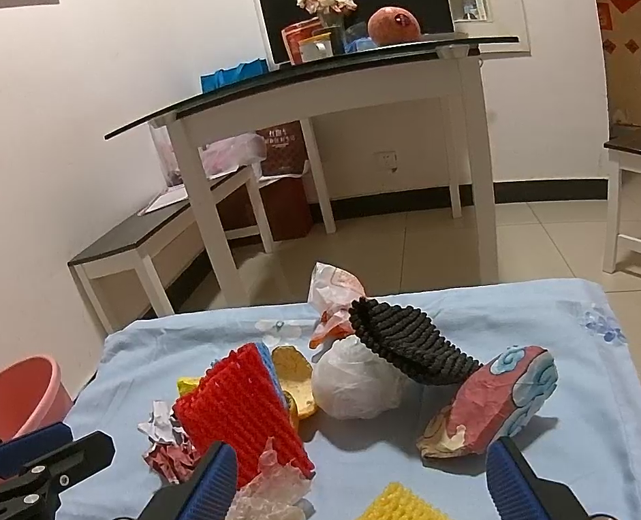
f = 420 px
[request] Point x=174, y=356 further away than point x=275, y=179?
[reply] No
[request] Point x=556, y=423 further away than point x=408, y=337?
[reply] No
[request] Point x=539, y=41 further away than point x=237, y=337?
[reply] Yes
